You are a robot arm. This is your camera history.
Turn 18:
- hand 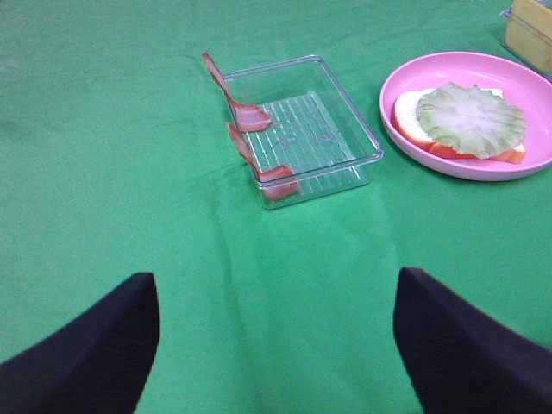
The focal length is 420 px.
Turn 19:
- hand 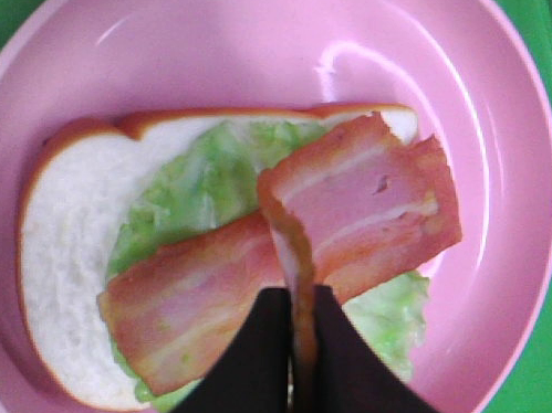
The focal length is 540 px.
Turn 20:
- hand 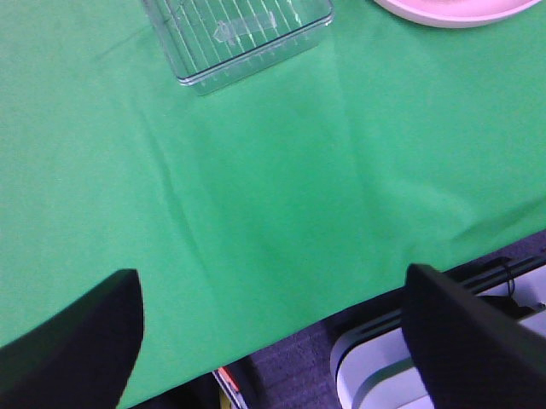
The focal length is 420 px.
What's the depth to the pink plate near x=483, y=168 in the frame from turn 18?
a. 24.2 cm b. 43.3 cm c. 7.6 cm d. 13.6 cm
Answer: b
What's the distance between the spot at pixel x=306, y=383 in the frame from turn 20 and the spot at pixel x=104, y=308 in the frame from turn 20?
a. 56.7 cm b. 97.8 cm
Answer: b
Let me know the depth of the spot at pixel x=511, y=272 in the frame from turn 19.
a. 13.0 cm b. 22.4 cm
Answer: b
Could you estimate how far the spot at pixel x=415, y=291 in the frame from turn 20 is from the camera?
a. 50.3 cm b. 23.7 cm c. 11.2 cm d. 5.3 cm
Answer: c
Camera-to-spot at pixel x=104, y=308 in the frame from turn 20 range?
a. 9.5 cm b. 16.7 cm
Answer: a
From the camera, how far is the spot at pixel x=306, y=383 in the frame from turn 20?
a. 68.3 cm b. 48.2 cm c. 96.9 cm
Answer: c
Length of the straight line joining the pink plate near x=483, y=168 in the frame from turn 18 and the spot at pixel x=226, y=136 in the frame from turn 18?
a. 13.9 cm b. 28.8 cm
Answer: b
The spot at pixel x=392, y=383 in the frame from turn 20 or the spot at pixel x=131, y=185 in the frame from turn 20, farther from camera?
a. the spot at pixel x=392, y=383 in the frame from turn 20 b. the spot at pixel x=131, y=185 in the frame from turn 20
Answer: a
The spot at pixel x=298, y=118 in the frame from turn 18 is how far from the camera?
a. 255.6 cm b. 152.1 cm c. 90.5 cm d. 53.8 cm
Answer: d
